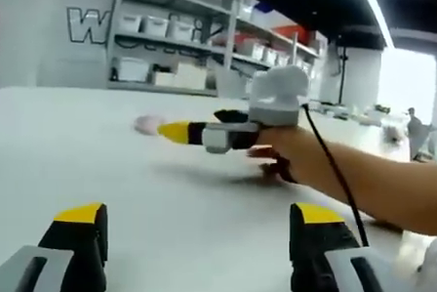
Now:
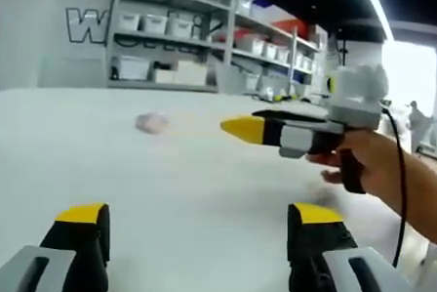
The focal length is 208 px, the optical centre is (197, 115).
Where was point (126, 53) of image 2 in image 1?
[126, 54]
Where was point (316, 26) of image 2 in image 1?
[316, 32]
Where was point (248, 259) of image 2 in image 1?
[248, 265]
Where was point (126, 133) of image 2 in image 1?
[124, 134]
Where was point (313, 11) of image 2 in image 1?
[314, 17]
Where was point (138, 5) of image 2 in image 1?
[139, 6]
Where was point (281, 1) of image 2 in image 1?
[282, 6]
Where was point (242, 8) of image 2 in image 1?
[243, 12]
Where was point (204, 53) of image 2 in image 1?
[204, 56]
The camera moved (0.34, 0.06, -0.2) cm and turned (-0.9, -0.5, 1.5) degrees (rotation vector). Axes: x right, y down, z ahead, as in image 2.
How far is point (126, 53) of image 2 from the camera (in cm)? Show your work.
In image 1: (126, 54)
Lens distortion: too large to triangulate
Depth ≈ 260.5 cm
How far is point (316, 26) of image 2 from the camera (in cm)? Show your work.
In image 1: (316, 32)
Lens distortion: too large to triangulate
Depth ≈ 429.7 cm
